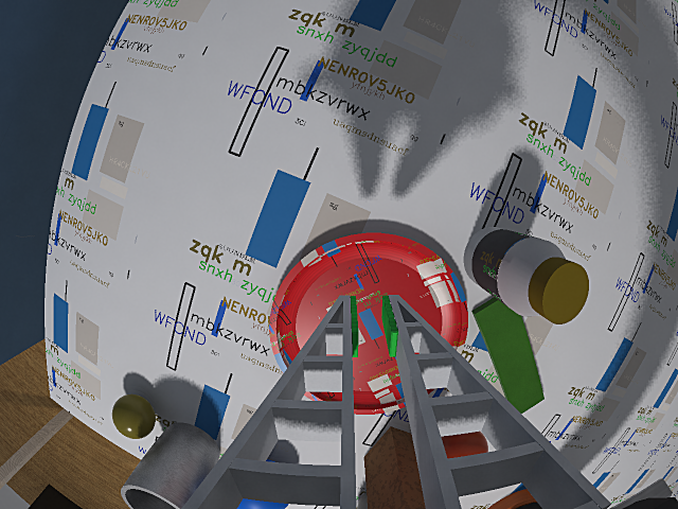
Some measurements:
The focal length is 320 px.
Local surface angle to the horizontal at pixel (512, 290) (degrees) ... 64
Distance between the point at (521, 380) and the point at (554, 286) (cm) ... 14.2
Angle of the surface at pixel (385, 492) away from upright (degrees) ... 0
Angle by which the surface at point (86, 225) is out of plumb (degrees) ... 90
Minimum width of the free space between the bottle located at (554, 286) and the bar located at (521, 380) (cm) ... 0.8
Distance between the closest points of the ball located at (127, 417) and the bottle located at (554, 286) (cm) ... 27.6
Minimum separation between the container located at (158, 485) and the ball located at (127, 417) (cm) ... 0.8
